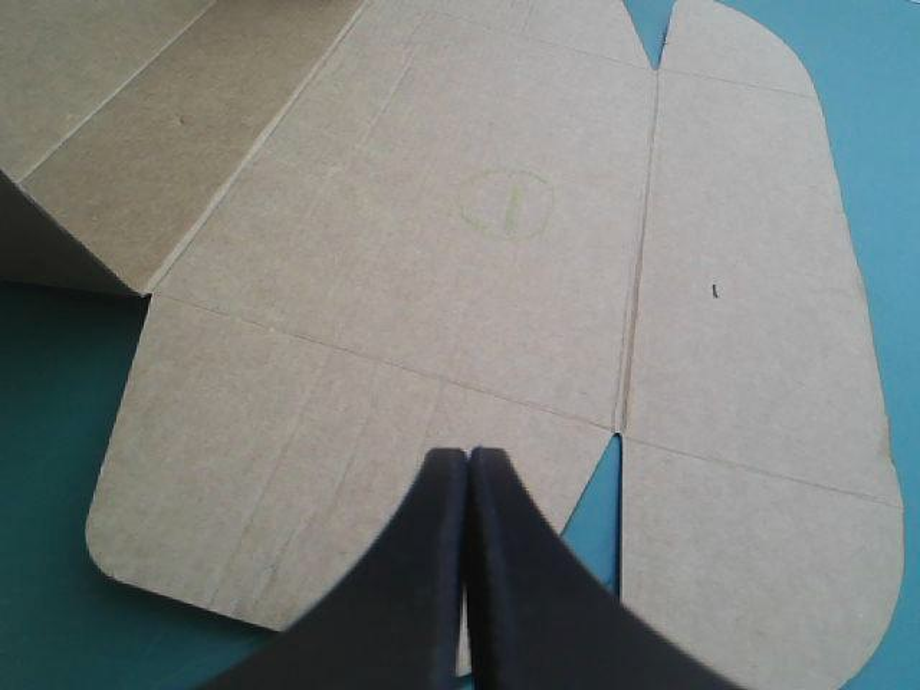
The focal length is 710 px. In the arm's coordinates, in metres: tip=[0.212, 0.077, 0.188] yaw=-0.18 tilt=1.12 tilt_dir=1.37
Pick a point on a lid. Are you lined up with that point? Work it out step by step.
Lid: pixel (431, 246)
Where the gripper would land if it went straight down: (438, 687)
Error right in the image ≈ -0.009 m
Error up in the image ≈ 0.174 m
Image right, in the arm's axes = (cos(yaw), sin(yaw)) = (cos(-0.18), sin(-0.18)) = (0.984, -0.179)
Image up, in the arm's axes = (-sin(yaw), cos(yaw)) = (0.179, 0.984)
Move = error right × image right + error up × image up = -0.009 × (0.984, -0.179) + 0.174 × (0.179, 0.984) = (0.022, 0.173) m
New position = tip + move = (0.212, 0.077) + (0.022, 0.173) = (0.234, 0.250) m
Length of the move = √(0.022² + 0.173²) = 0.174 m
Lined up (within 0.02 m)? 0.174 ≥ 0.02, so no
